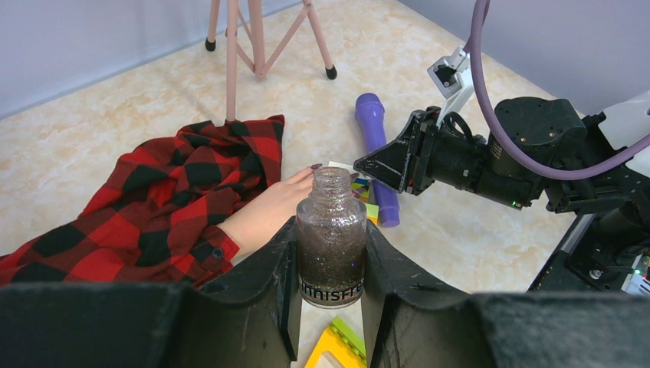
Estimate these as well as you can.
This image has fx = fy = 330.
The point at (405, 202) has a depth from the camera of 19.5 inches.
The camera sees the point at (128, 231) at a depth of 15.0 inches.
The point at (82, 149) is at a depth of 19.2 inches.
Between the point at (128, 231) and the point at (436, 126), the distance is 14.5 inches.
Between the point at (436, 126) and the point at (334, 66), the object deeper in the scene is the point at (334, 66).
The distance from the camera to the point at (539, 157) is 11.0 inches.
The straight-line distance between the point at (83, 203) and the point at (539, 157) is 21.1 inches.
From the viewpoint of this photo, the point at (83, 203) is 17.4 inches away.
